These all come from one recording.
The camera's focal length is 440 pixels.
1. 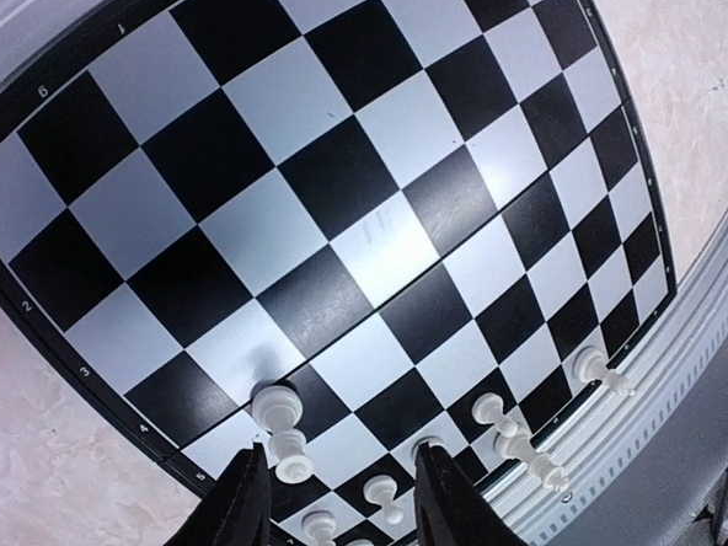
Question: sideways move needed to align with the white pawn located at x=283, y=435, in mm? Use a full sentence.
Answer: The horizontal offset in the image from the tool tip to the white pawn located at x=283, y=435 is 19 mm left.

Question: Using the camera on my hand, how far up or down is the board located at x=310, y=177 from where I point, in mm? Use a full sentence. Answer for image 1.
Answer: In the gripper frame, the board located at x=310, y=177's up/down displacement from the approach line is 46 mm up.

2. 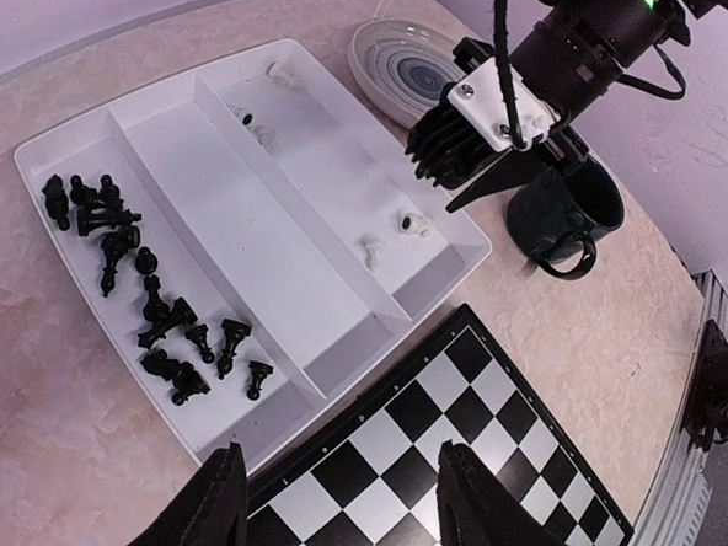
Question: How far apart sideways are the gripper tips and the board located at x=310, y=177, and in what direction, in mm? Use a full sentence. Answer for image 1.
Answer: With respect to the gripper tips, the lateral displacement of the board located at x=310, y=177 is 9 mm left.

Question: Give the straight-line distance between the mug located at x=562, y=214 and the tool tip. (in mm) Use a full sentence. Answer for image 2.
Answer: Distance from the claw tips to the mug located at x=562, y=214 is estimated at 317 mm.

